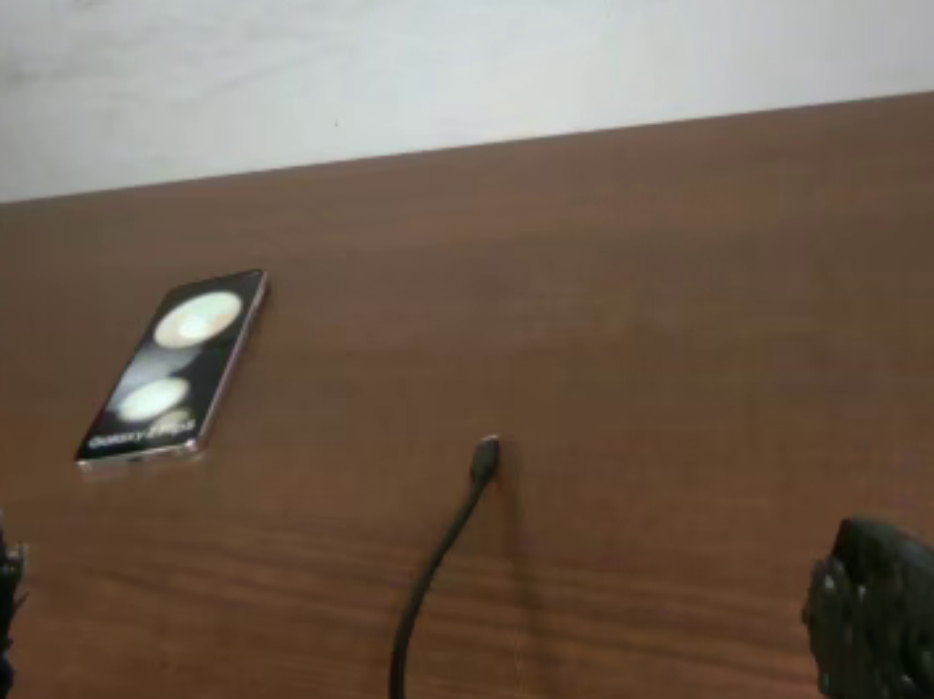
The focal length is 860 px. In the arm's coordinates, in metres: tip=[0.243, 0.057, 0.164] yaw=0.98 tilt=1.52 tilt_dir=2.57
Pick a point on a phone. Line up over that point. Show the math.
Phone: at (162, 402)
Where the gripper would land: below the picture
Gap right in the picture ≈ -0.198 m
Gap up in the picture ≈ 0.302 m
Picture right, in the arm's axes = (cos(yaw), sin(yaw)) = (cos(0.98), sin(0.98)) = (0.557, 0.830)
Picture up, in the arm's axes = (-sin(yaw), cos(yaw)) = (-0.830, 0.557)
Move = gap right × picture right + gap up × picture up = -0.198 × (0.557, 0.830) + 0.302 × (-0.830, 0.557) = (-0.361, 0.004) m
Target = tip + move = (0.243, 0.057) + (-0.361, 0.004) = (-0.118, 0.061) m
Length of the move = √((-0.361)² + 0.004²) = 0.361 m
Lined up to begin with (within 0.02 m)? 0.361 ≥ 0.02, so no
